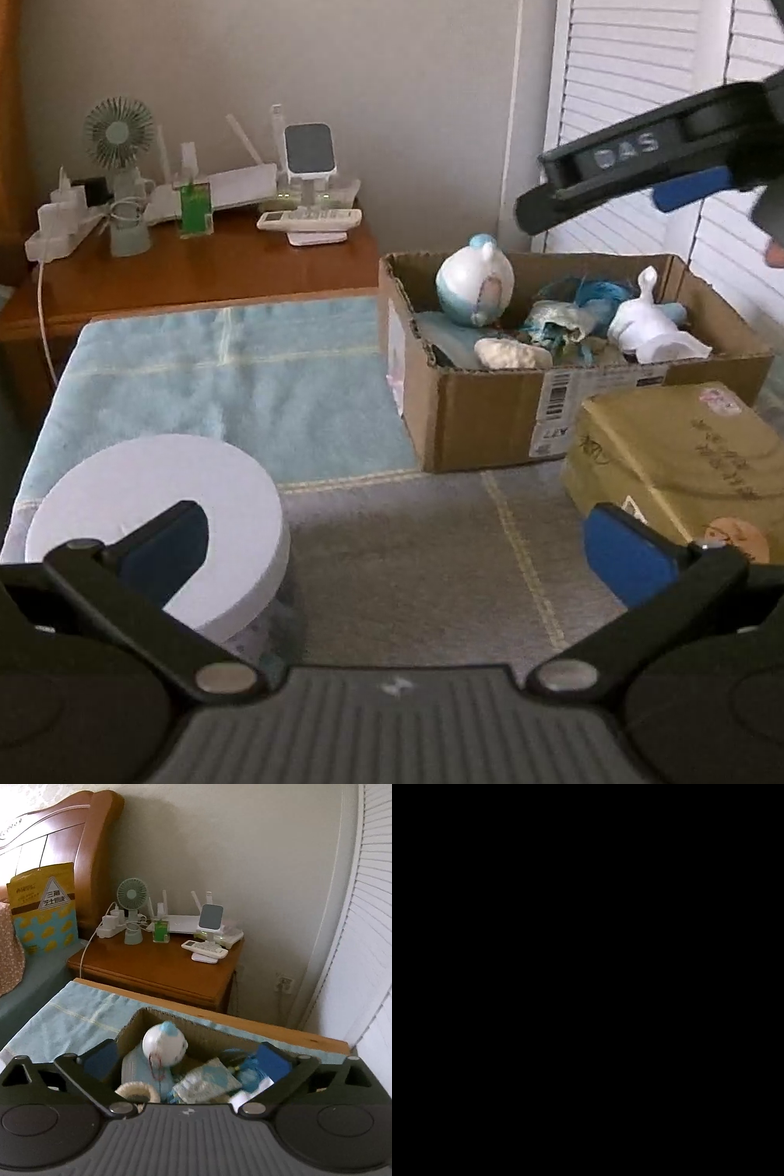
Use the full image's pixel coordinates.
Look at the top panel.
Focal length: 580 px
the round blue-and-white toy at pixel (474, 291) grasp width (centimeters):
4.9
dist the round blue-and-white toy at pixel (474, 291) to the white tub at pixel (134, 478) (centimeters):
21.1
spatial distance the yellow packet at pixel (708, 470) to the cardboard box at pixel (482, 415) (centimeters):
10.9
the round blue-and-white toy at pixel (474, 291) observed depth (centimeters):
32.8
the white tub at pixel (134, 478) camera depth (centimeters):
19.4
